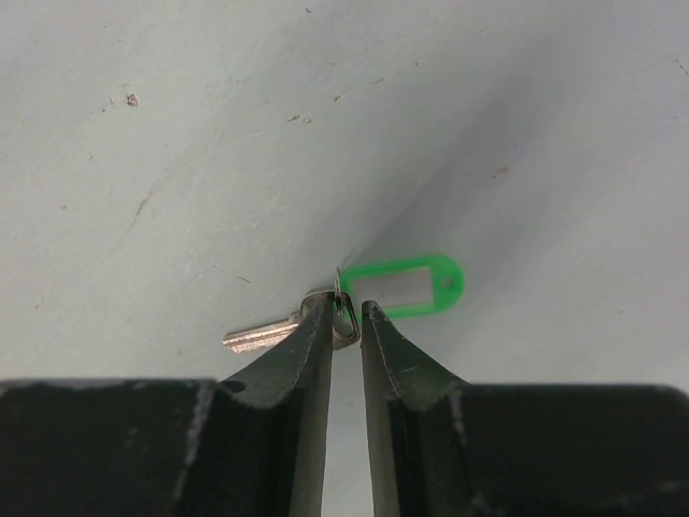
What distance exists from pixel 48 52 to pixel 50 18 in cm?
1.1

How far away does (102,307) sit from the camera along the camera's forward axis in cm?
16.3

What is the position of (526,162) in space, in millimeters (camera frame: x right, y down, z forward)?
(66, -37, 155)

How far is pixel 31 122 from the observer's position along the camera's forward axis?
14.9 cm

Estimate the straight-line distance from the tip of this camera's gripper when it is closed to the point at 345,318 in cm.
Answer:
1.4

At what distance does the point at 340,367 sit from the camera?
0.556ft

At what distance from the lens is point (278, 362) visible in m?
0.090

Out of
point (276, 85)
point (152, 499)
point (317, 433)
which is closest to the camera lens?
point (152, 499)

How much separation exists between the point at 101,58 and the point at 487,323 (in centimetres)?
17.2

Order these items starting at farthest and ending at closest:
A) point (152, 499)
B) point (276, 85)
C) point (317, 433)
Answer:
1. point (276, 85)
2. point (317, 433)
3. point (152, 499)

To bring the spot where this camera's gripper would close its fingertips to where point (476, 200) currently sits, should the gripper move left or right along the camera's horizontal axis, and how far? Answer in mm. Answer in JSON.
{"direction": "right", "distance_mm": 49}

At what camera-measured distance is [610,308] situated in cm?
16.7

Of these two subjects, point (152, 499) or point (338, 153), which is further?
point (338, 153)

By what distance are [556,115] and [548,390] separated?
146 millimetres

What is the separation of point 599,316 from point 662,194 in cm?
5.2

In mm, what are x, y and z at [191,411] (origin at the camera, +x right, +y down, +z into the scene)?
(-13, 12, 33)

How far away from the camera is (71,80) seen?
0.481ft

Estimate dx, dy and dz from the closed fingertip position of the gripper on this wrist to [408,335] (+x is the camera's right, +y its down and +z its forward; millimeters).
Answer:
(25, 13, 18)

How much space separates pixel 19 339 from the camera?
165 millimetres

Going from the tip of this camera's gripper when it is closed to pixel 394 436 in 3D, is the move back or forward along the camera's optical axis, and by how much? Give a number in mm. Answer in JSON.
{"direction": "back", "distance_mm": 101}

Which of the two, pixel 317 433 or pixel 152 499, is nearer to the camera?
pixel 152 499

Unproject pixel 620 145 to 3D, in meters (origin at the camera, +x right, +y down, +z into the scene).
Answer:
(0.101, -0.043, 0.154)

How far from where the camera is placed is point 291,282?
0.162 m

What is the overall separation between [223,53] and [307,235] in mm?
70

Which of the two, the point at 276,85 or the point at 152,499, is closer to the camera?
the point at 152,499

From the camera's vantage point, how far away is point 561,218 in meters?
0.159
